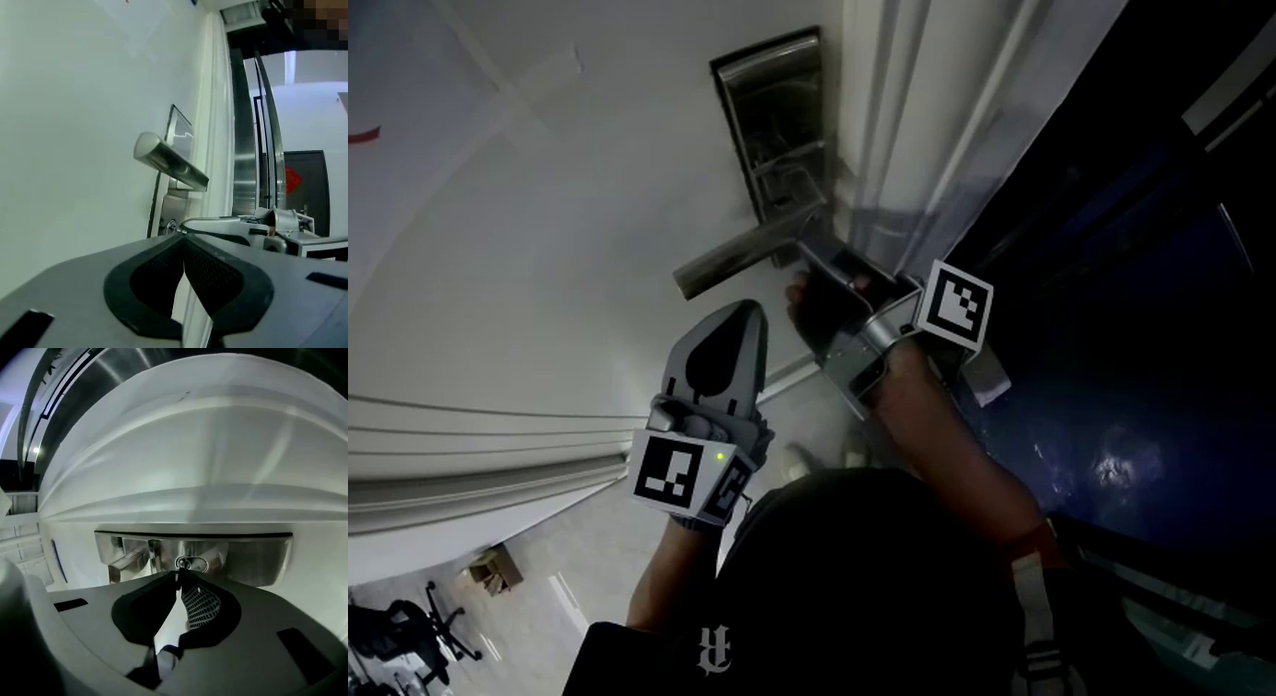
What depth would a depth sensor at the camera report for point (195, 213)? [cm]

24.1 centimetres

What depth would a depth sensor at the camera report for the handle at (170, 162)? [cm]

10.9 centimetres

What depth would a depth sensor at the camera report for point (87, 74)? [cm]

10.6 centimetres

What depth would a depth sensor at the camera report for point (251, 130)? [cm]

63.0 centimetres

